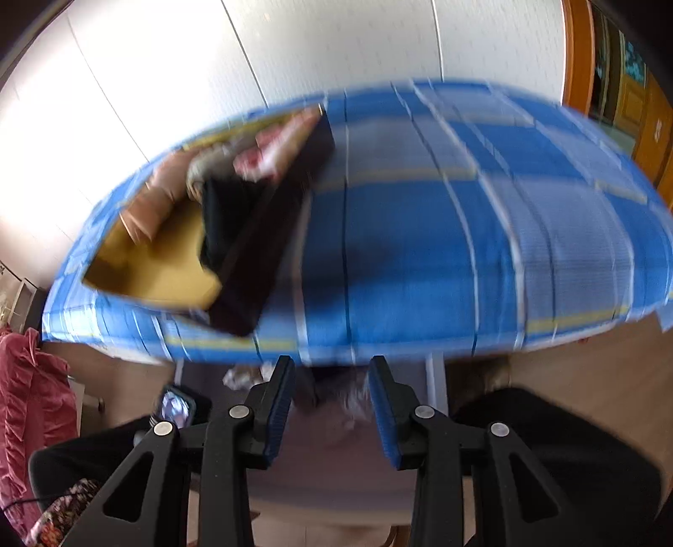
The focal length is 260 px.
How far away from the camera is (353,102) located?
399 mm

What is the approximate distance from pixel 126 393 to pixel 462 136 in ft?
4.03

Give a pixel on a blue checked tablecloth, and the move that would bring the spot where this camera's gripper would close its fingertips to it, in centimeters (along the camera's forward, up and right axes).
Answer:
(462, 235), offset (8.1, 8.7, 11.9)

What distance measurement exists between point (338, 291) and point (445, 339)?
101 mm

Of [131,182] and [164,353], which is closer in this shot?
[164,353]

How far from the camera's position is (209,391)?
0.41 m

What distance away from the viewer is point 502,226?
20.4 centimetres

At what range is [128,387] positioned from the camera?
2.344 feet

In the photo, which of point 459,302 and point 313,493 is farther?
point 313,493

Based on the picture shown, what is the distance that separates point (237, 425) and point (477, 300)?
0.20 meters

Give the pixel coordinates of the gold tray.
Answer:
(142, 269)

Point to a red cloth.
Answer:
[30, 399]

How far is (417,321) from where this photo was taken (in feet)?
0.67

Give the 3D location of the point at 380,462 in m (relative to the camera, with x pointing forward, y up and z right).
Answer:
(0.341, -0.273, 0.079)

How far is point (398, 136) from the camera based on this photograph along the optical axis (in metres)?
0.31

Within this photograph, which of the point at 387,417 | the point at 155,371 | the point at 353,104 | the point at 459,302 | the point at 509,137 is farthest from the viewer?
the point at 155,371

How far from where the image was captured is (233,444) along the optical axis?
0.06 metres

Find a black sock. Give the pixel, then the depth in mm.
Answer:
(222, 222), 157 mm

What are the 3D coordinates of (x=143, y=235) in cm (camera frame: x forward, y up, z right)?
(27.3, 7.4, -25.0)

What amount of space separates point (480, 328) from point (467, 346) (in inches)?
0.79

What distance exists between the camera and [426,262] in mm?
206
